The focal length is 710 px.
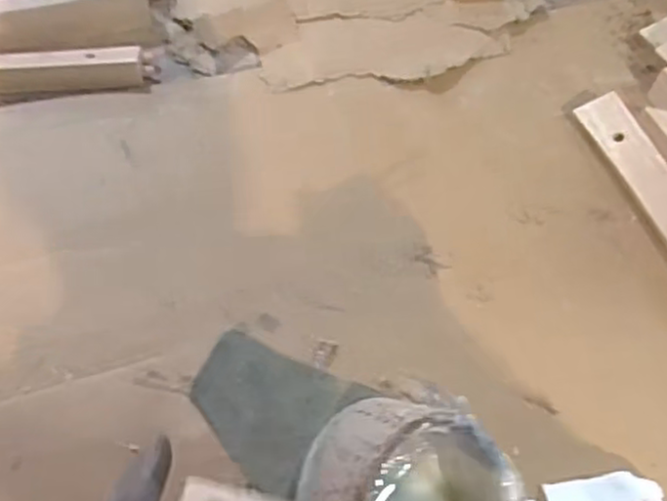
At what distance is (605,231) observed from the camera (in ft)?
1.96

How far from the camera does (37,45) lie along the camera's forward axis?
0.65m

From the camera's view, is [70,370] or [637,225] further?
[637,225]

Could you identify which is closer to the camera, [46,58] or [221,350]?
[221,350]

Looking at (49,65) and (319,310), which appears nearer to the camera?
(319,310)

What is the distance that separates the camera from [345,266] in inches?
21.72

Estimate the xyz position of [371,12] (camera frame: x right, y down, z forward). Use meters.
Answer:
(0.039, -0.247, 0.712)

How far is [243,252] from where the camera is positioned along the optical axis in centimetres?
55.9

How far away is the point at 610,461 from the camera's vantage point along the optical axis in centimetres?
49.1

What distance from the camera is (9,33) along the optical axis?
635 mm

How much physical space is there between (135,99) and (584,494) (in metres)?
0.48

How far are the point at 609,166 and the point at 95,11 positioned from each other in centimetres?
49.1

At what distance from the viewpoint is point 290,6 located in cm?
70.8

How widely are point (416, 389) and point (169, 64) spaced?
435 millimetres

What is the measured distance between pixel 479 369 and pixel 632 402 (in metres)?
0.11

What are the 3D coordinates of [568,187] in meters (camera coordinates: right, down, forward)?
(0.203, -0.055, 0.618)

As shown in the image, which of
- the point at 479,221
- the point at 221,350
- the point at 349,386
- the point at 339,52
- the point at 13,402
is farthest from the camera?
the point at 339,52

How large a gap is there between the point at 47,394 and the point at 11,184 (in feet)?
0.60

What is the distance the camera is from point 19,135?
595mm

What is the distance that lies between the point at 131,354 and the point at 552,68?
480 mm

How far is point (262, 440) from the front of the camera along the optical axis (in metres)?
0.31

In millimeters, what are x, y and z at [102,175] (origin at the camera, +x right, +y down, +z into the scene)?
(-196, -64, 586)

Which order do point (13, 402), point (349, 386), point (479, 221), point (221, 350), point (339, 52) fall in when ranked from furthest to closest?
point (339, 52) > point (479, 221) > point (13, 402) > point (349, 386) > point (221, 350)
